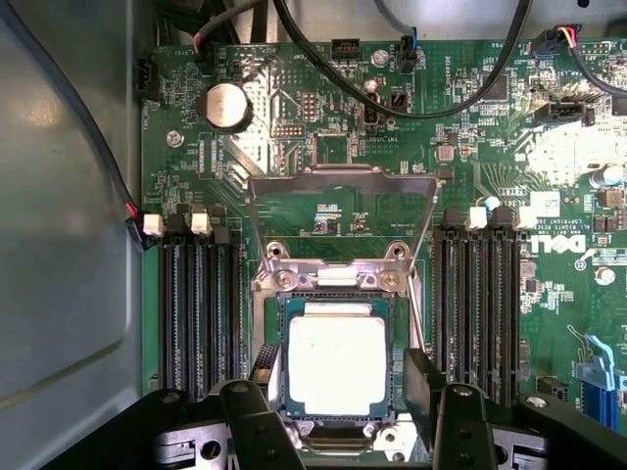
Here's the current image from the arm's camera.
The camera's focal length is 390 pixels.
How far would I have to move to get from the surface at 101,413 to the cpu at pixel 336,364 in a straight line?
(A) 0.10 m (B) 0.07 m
A

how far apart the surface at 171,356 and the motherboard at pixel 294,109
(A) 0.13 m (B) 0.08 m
A

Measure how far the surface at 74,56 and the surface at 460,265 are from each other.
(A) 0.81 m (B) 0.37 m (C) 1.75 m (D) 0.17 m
D

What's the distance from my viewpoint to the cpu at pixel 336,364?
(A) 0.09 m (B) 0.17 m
B

